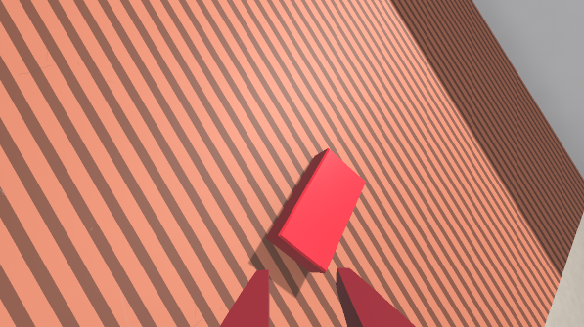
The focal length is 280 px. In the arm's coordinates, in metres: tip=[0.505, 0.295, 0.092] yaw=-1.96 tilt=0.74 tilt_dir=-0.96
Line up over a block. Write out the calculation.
Block: at (317, 212)
Spot straight below the gripper: (231, 271)
Gap right in the picture ≈ 0.052 m
Gap up in the picture ≈ 0.034 m
Picture right, in the arm's axes = (cos(yaw), sin(yaw)) = (cos(-1.96), sin(-1.96)) = (-0.379, -0.925)
Picture up, in the arm's axes = (-sin(yaw), cos(yaw)) = (0.925, -0.379)
Move = gap right · picture right + gap up · picture up = 0.052 · (-0.379, -0.925) + 0.034 · (0.925, -0.379) = (0.012, -0.061) m
Goal = tip + move = (0.505, 0.295) + (0.012, -0.061) = (0.517, 0.234) m
Distance to move = √(0.012² + (-0.061)²) = 0.062 m
Lined up before the move (within 0.02 m)? 0.062 ≥ 0.02, so no
